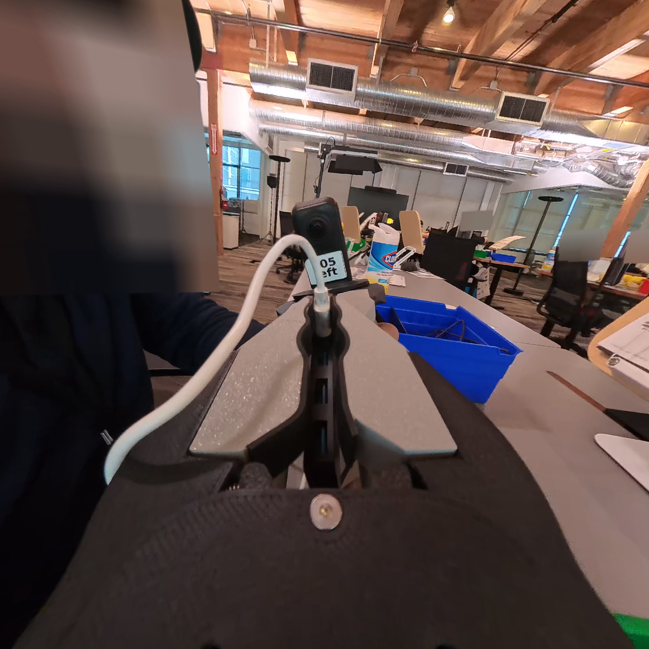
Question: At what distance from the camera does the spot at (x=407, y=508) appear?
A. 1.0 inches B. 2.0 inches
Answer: B

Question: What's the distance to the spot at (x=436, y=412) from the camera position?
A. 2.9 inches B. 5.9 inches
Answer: A

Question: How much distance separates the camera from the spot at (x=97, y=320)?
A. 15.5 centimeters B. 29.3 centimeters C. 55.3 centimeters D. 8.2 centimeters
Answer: B

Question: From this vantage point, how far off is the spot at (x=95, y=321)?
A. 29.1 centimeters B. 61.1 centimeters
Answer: A

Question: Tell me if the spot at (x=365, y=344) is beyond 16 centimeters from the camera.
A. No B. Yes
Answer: A

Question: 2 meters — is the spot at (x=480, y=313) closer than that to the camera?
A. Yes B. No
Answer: A

